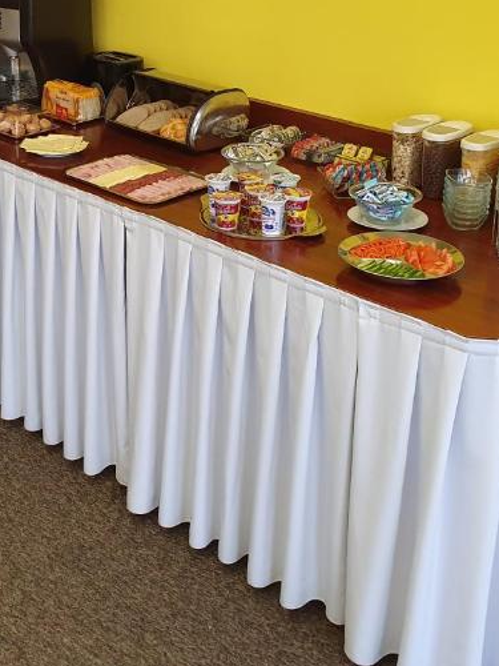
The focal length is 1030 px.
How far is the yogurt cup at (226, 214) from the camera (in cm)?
215.6
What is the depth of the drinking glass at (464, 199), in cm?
215.4
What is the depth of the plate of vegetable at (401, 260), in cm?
196.8
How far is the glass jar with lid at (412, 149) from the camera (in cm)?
234.0
